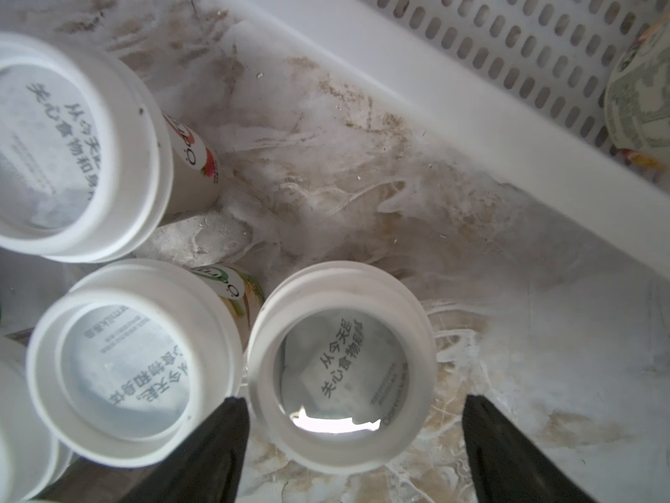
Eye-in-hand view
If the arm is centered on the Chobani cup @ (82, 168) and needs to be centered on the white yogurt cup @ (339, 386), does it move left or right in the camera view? Right.
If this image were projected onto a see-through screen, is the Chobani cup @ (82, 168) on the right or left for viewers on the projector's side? Left.
